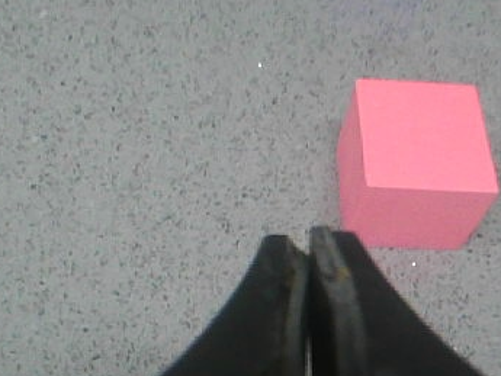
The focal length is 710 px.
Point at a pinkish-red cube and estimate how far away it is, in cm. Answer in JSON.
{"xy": [416, 169], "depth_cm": 31.5}
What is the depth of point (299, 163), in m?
0.379
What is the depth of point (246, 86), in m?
0.405
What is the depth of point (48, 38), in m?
0.407
